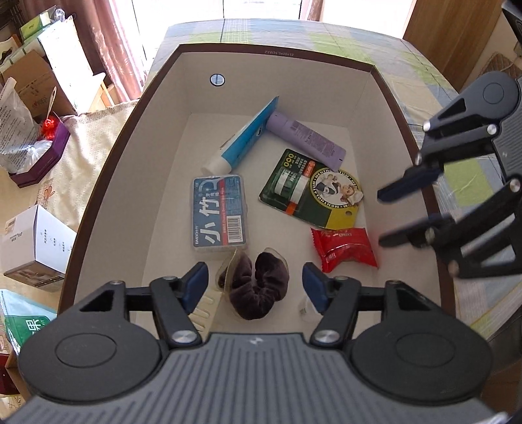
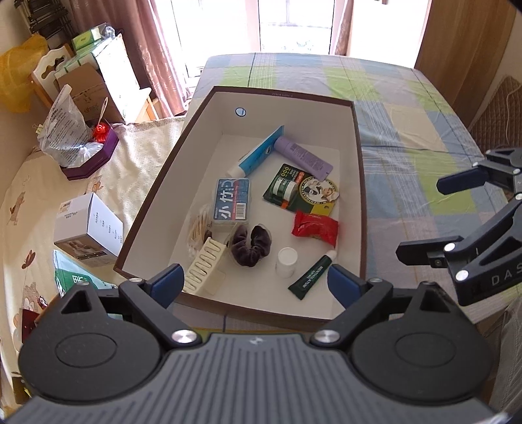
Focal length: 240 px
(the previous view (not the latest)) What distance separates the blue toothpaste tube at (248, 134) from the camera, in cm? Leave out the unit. 28.1
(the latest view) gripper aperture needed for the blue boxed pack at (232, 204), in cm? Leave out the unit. 5.3
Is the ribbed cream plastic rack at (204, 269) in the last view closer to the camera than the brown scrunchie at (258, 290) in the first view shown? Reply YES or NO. NO
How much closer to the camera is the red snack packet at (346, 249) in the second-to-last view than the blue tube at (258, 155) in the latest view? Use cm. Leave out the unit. 19.2
